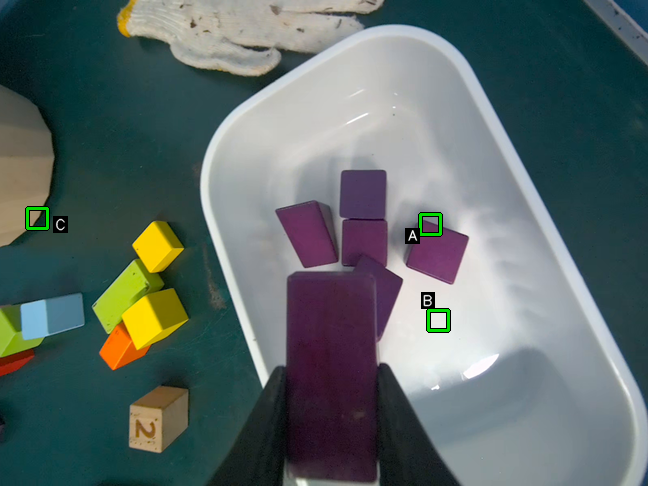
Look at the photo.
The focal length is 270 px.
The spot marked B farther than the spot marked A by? 1 in
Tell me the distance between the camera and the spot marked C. 11 in
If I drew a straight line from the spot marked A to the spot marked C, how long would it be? 15 in
